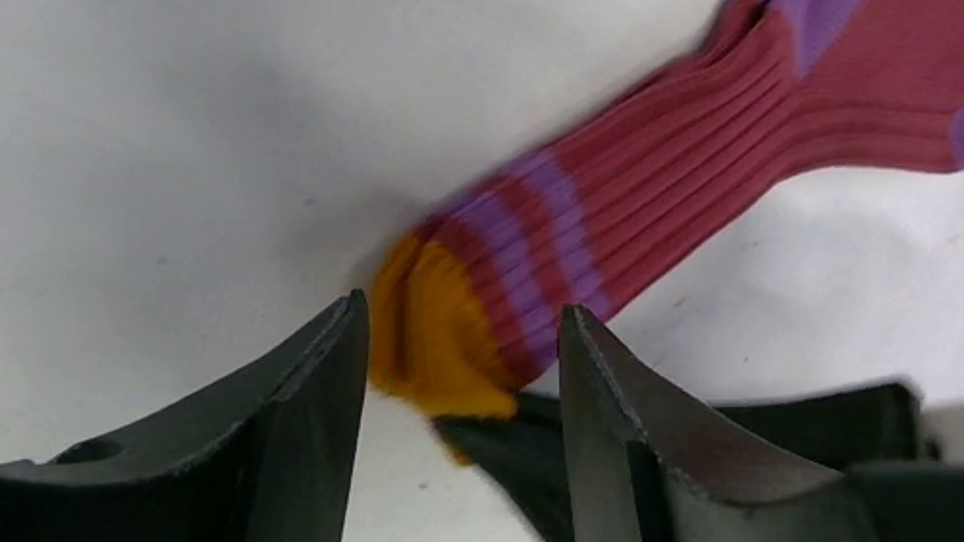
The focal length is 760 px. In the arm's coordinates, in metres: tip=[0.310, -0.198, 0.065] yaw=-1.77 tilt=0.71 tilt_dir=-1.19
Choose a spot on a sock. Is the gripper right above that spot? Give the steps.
Sock: pixel (866, 66)
Going straight down, the gripper lands at: (341, 206)
Offset right in the picture ≈ 0.204 m
Offset up in the picture ≈ 0.004 m
Picture right, in the arm's axes = (cos(yaw), sin(yaw)) = (cos(-1.77), sin(-1.77)) = (-0.198, -0.980)
Picture up, in the arm's axes = (-sin(yaw), cos(yaw)) = (0.980, -0.198)
Move = offset right × picture right + offset up × picture up = 0.204 × (-0.198, -0.980) + 0.004 × (0.980, -0.198) = (-0.036, -0.201) m
Target = tip + move = (0.310, -0.198) + (-0.036, -0.201) = (0.274, -0.399) m
Distance to move = √((-0.036)² + (-0.201)²) = 0.204 m
Lined up (within 0.02 m)? 0.204 ≥ 0.02, so no
